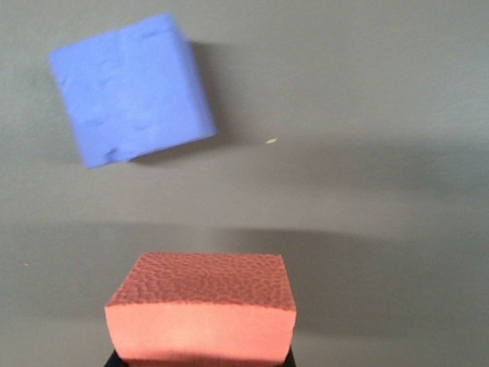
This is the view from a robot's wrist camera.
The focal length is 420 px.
Query: If you crop this photo a little at a time from the bottom edge, which of the orange block at 202,305 or the purple-blue cube at 133,90 gets cut off first?
Result: The orange block.
Query: Placing a thin print of this photo face up on a lightbox and looking down, which side would the purple-blue cube at 133,90 appear on: right or left?
Result: Left.
Query: If the orange block at 202,305 were put where the purple-blue cube at 133,90 is and the purple-blue cube at 133,90 where the orange block at 202,305 is, would the purple-blue cube at 133,90 be moving away from the camera?
Result: No.
